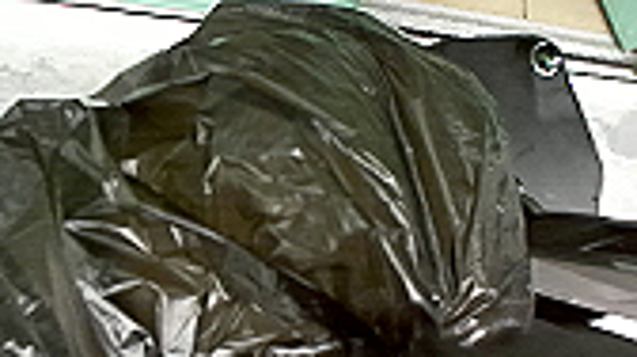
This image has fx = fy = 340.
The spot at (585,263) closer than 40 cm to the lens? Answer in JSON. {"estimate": true}
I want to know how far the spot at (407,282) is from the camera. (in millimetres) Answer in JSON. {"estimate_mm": 122}
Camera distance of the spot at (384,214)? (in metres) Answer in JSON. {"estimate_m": 0.127}
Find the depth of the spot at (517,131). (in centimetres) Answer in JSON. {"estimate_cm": 53.5}
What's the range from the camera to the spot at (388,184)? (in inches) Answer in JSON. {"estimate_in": 5.1}
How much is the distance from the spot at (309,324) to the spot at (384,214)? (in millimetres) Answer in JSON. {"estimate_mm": 50}
